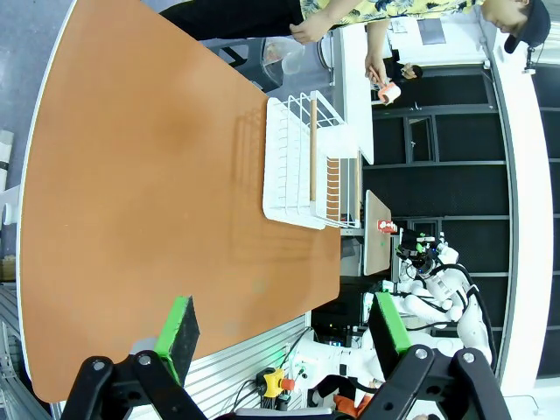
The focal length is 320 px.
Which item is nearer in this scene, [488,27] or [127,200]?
[127,200]

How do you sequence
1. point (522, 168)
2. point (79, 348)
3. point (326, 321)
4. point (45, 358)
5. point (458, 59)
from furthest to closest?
point (458, 59) > point (522, 168) > point (326, 321) > point (79, 348) > point (45, 358)

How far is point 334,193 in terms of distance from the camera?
1245mm

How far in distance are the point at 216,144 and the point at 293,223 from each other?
0.362 meters

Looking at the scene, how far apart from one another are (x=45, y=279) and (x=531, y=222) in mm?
5156

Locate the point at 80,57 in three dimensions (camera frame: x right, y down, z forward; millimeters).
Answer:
(-262, -208, 324)

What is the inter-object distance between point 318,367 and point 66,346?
939 millimetres

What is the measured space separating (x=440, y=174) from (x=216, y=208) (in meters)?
4.971

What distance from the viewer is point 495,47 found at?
3.862 m

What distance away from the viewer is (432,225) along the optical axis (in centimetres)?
472.1

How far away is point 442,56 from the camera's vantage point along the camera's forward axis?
4.469 m

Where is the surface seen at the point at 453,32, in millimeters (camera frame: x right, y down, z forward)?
(3040, -3177, 4305)

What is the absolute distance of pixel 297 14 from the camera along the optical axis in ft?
2.761

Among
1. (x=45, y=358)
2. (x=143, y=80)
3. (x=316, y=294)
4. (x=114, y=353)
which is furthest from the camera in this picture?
(x=316, y=294)

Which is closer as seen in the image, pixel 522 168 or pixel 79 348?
pixel 79 348

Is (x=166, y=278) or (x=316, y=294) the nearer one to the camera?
(x=166, y=278)

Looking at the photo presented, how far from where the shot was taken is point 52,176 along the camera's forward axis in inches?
12.01

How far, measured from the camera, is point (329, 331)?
2.242 m

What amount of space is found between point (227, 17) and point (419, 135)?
480.7 cm

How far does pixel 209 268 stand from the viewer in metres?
0.566

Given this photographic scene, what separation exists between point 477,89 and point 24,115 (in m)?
5.825

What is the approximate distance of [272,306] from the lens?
30.50 inches

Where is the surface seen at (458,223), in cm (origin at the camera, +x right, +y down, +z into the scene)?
(285.8, 13.9, 450.8)
